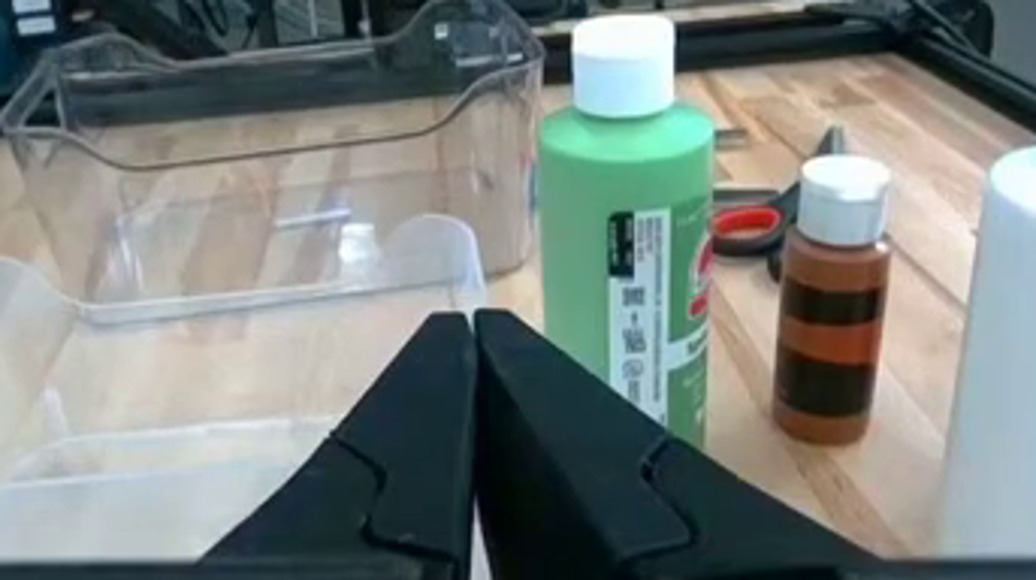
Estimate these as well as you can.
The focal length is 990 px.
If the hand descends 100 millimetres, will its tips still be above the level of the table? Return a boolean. true
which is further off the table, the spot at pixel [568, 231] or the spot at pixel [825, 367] the spot at pixel [568, 231]
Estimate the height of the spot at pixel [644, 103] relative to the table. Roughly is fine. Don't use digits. one hundred forty-eight millimetres
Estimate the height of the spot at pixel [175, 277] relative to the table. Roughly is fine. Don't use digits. twenty-two millimetres
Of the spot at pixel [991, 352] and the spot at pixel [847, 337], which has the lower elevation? the spot at pixel [847, 337]
